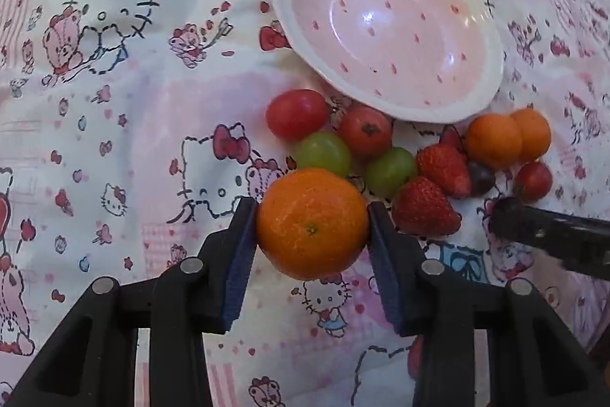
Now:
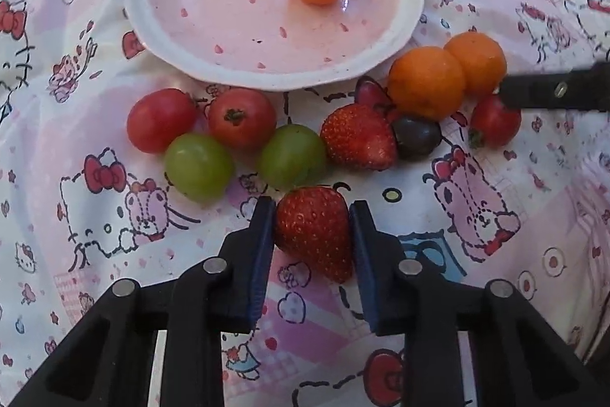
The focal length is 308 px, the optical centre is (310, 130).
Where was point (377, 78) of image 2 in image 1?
[458, 127]
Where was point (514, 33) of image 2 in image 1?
[560, 116]
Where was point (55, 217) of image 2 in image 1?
[166, 170]
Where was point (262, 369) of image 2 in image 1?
[348, 329]
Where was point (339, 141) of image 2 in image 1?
[433, 171]
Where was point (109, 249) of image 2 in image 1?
[218, 211]
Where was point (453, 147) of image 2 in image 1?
[499, 193]
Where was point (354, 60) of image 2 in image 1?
[448, 109]
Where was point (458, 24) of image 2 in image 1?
[521, 99]
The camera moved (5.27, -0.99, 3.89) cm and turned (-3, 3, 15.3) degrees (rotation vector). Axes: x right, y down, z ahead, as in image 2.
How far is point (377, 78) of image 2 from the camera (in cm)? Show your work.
In image 1: (458, 127)
Lens distortion: too large to triangulate
Depth ≈ 17.5 cm
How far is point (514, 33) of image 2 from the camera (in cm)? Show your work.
In image 1: (560, 116)
Lens distortion: too large to triangulate
Depth ≈ 18.6 cm
